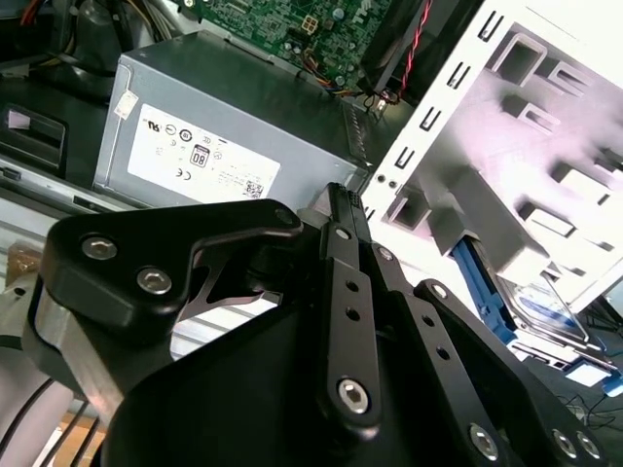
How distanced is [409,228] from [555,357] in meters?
0.15

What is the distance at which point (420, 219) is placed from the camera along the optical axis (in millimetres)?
356

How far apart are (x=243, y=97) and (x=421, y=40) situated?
0.319 ft

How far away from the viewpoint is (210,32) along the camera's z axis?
1.010 feet

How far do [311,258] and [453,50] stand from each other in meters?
0.12

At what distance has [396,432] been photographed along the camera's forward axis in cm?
6.8

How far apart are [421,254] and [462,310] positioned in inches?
13.10

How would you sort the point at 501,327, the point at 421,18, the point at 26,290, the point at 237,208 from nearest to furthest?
1. the point at 237,208
2. the point at 421,18
3. the point at 501,327
4. the point at 26,290

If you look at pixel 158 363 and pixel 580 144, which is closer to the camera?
pixel 158 363

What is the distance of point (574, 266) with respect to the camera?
0.44m

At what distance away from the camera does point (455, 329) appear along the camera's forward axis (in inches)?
4.09

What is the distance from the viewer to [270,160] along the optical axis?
0.21 m

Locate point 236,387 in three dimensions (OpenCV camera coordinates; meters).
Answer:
(-0.013, 0.026, 0.065)

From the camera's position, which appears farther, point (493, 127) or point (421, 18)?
point (493, 127)

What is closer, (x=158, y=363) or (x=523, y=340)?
(x=158, y=363)

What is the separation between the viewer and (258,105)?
0.21 metres

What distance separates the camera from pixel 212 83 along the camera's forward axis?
0.692ft

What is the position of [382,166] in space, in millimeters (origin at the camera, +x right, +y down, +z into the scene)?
(36, -33, 195)

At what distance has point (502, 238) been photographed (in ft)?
0.90

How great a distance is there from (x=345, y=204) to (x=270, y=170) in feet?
0.24

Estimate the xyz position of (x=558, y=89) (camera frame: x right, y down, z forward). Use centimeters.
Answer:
(21.3, -12.3, 32.8)

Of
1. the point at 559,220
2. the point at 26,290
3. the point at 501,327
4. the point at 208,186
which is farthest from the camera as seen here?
the point at 26,290

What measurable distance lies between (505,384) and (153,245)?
8.6 centimetres
